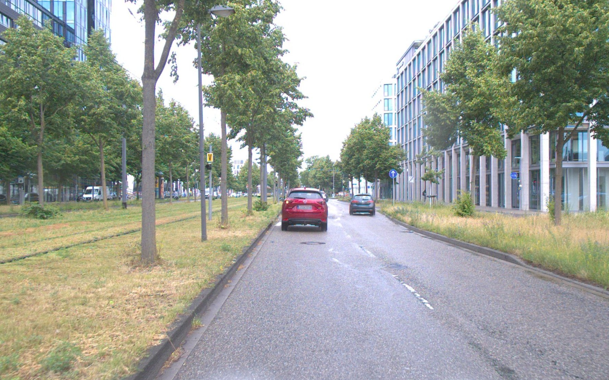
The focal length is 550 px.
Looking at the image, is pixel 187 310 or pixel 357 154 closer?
pixel 187 310

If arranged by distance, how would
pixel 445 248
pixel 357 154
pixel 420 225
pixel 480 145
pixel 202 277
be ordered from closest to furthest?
pixel 202 277
pixel 445 248
pixel 420 225
pixel 480 145
pixel 357 154

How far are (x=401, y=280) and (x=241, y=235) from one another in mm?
8333

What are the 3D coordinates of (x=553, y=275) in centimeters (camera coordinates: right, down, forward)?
(477, 155, 1049)

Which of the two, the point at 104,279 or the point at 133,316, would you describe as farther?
the point at 104,279

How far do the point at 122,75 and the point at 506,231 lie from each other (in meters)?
30.6

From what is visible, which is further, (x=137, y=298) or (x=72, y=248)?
(x=72, y=248)

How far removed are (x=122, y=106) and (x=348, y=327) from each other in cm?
3548

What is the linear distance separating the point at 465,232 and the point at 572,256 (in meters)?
6.68

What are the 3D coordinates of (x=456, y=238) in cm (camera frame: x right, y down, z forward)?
(480, 147, 1740)

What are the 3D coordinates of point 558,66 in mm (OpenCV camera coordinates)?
(8018, -3713, 17291)

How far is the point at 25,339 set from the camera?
16.5ft

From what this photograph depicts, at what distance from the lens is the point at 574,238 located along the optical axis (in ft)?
47.8

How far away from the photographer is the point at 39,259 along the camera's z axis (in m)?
11.6

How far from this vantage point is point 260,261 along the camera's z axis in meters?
12.5

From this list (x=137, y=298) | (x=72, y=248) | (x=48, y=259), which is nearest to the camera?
(x=137, y=298)

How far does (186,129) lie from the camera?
5892 cm

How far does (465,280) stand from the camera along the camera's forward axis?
32.3ft

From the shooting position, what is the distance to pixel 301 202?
68.3 ft

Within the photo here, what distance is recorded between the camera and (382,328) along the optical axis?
20.6 ft

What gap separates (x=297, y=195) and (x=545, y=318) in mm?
14992

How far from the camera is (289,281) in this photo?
9.51 meters

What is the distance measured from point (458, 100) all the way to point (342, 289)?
22173mm
